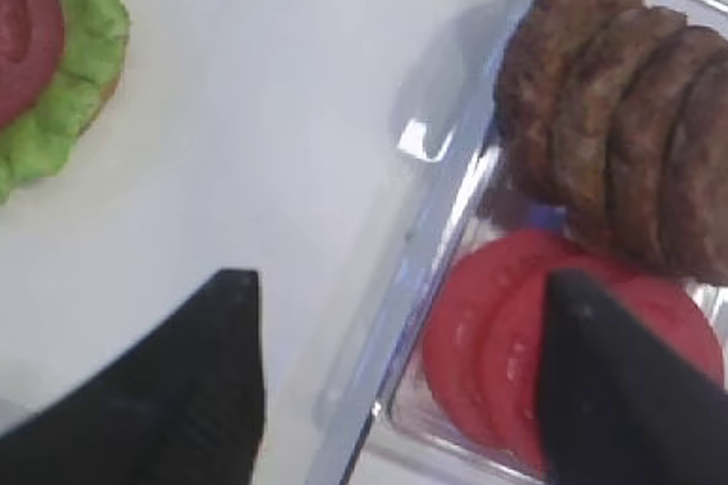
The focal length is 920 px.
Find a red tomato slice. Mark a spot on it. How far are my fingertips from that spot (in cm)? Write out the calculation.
Where the fingertips would meet: pixel (403, 337), depth ≈ 12.2 cm
Red tomato slice: pixel (479, 282), depth ≈ 31.3 cm
Ahead = object depth - fingertip depth = 31.3 - 12.2 = 19.1 cm
Right of the fingertips ≈ 2.5 cm
Down from the fingertips ≈ 2.0 cm
Total distance = √(ahead² + right² + down²) = √(19.1² + 2.5² + 2.0²) = 19.4 cm
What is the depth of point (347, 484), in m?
0.318
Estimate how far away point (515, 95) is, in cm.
29.8
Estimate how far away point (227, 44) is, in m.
0.354
